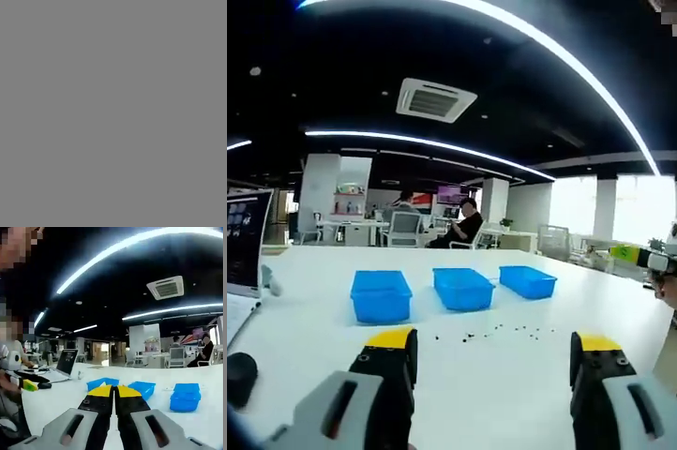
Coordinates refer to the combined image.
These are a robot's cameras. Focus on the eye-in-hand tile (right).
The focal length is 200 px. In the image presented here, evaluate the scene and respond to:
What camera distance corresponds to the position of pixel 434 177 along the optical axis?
512.6 centimetres

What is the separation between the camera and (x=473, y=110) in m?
2.584

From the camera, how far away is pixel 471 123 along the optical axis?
9.824 ft

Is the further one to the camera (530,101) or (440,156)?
(440,156)

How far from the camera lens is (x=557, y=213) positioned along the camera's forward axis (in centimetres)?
462.2

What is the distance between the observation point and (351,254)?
839 millimetres

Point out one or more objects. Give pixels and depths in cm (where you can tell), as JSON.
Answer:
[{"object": "black mouse", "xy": [235, 374]}, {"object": "open laptop", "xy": [235, 238]}, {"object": "white table", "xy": [484, 384], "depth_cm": 18.4}]

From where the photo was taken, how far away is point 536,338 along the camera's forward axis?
28.6cm

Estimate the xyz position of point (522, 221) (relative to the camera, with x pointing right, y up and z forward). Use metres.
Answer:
(1.880, 0.101, 5.042)

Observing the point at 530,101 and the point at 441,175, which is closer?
the point at 530,101

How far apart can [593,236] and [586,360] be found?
16.571ft

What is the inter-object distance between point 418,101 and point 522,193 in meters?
3.844

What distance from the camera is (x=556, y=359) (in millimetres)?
217

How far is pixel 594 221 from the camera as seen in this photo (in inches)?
150.94

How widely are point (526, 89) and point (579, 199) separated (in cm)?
346.4

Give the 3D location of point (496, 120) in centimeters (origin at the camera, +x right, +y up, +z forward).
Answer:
(62.5, 166.3, 275.2)

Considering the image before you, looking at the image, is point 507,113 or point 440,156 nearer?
point 507,113

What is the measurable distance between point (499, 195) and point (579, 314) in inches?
193.20
